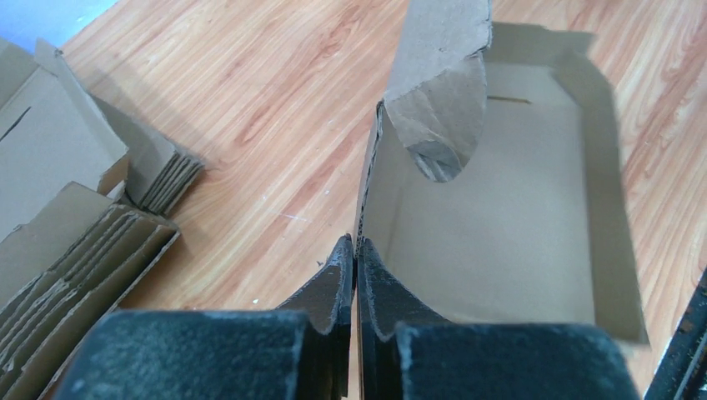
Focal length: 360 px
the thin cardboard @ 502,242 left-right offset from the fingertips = Right 4 inches
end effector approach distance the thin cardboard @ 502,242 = 2 inches
